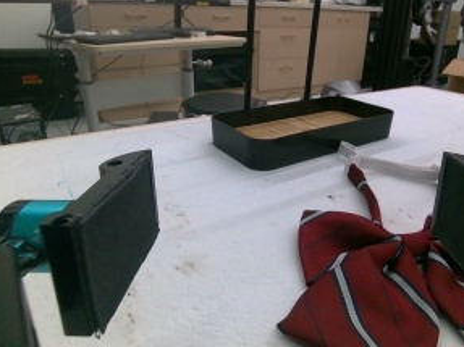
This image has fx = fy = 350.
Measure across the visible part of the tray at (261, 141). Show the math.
True size: about 20.1 cm
Edge pixels: (216, 145), (391, 119)
Apparent size = sqrt((391 - 216)^2 + (145 - 119)^2) = 177 px
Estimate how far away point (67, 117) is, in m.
2.502
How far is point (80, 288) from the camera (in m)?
0.065
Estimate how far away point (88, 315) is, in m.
0.067
